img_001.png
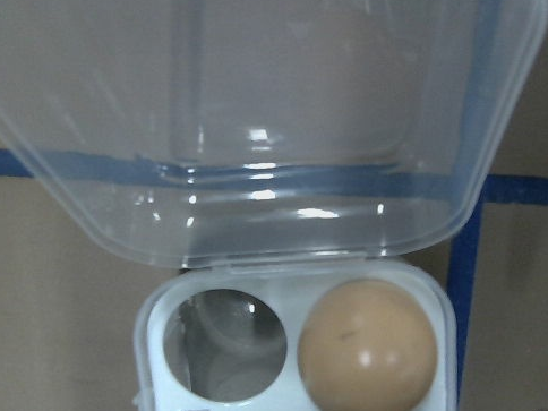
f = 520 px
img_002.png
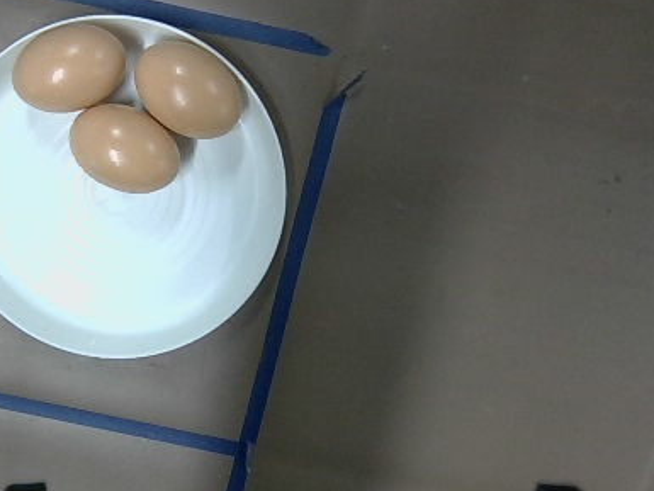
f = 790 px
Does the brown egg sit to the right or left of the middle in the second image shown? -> Left.
